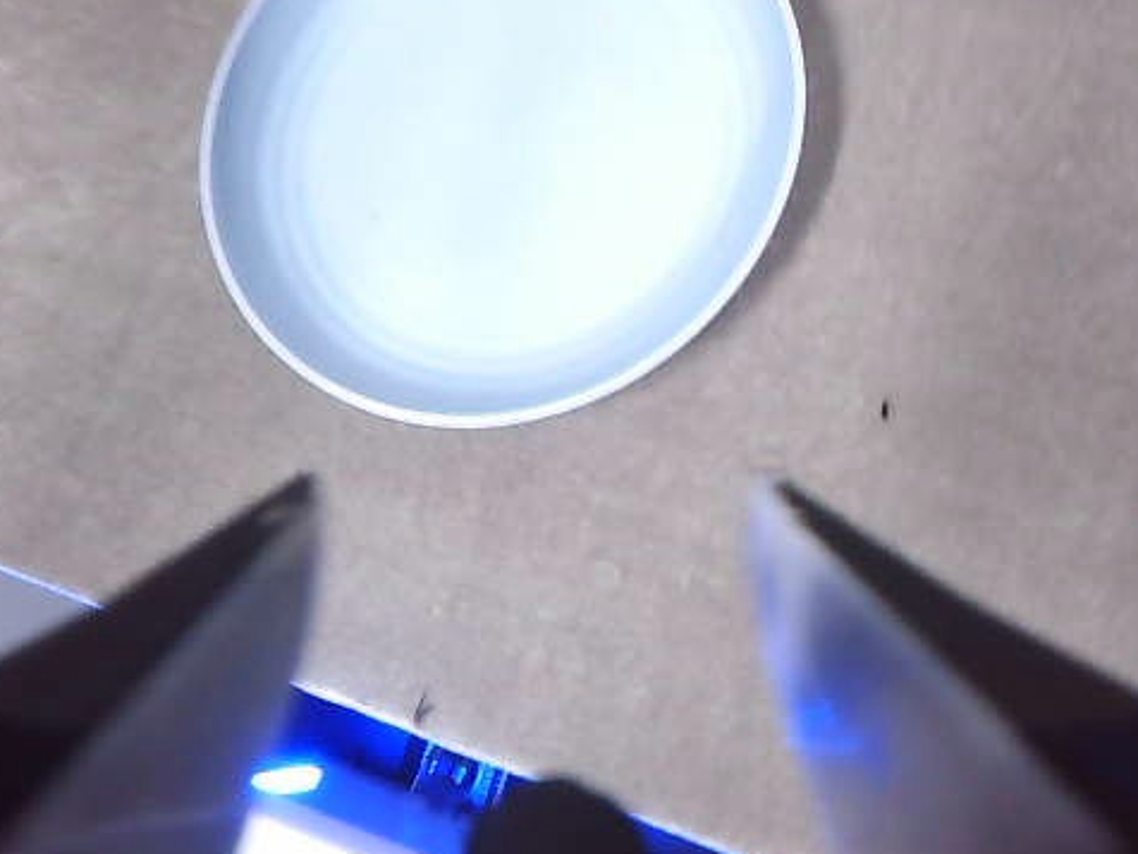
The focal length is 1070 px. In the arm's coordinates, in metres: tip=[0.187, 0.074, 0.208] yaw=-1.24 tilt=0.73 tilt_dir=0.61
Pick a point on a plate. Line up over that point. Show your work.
Plate: pixel (531, 135)
Where the gripper would land: (703, 618)
Offset right in the picture ≈ -0.051 m
Offset up in the picture ≈ 0.156 m
Picture right, in the arm's axes = (cos(yaw), sin(yaw)) = (cos(-1.24), sin(-1.24)) = (0.325, -0.946)
Picture up, in the arm's axes = (-sin(yaw), cos(yaw)) = (0.946, 0.325)
Move = offset right · picture right + offset up · picture up = -0.051 · (0.325, -0.946) + 0.156 · (0.946, 0.325) = (0.131, 0.099) m
Target = tip + move = (0.187, 0.074) + (0.131, 0.099) = (0.318, 0.173) m
Distance to move = √(0.131² + 0.099²) = 0.164 m
Lined up to begin with (within 0.02 m)? 0.164 ≥ 0.02, so no
